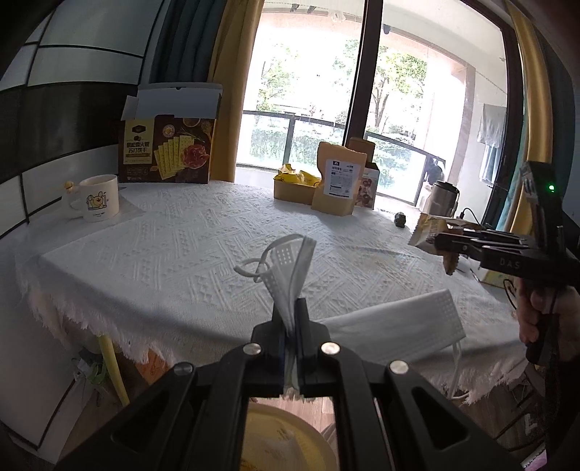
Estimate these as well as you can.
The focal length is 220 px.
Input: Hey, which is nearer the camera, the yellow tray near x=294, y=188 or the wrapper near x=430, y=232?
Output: That would be the wrapper.
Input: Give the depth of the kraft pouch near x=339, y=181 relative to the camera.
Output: Approximately 553 mm.
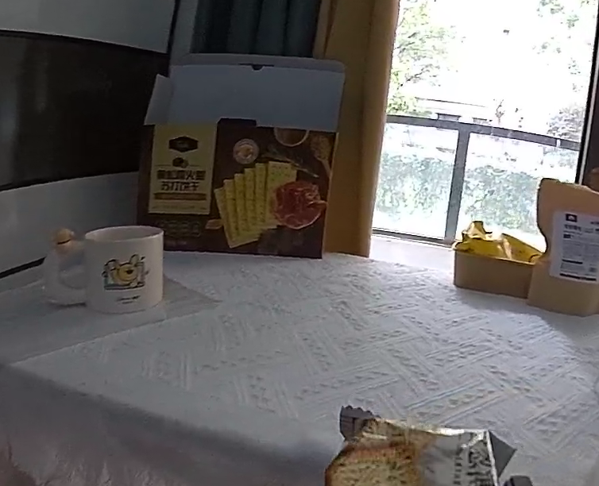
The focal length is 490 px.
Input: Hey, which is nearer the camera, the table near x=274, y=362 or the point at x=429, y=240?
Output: That would be the table near x=274, y=362.
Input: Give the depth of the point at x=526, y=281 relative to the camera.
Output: Approximately 663 mm.
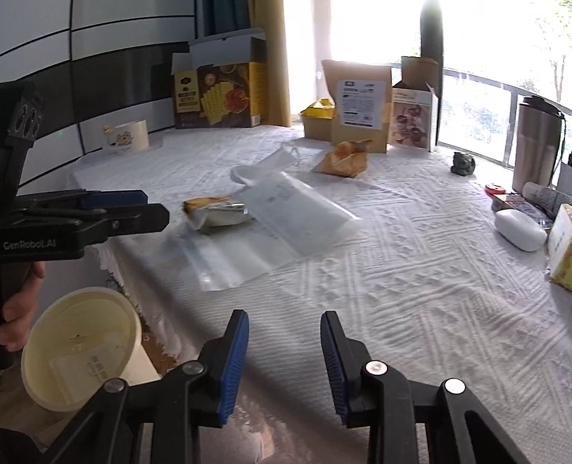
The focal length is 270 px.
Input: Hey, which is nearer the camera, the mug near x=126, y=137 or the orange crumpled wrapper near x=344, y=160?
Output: That would be the orange crumpled wrapper.
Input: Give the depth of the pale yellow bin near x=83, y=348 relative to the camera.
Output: Approximately 318 mm.
